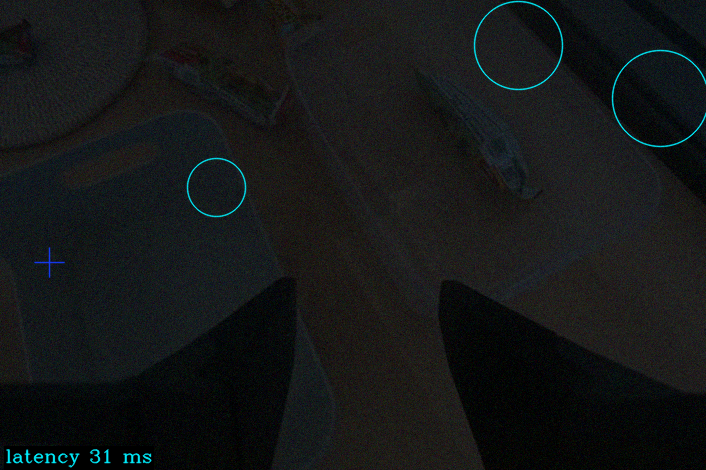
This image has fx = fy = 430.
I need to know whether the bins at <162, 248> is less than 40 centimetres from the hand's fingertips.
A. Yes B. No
A
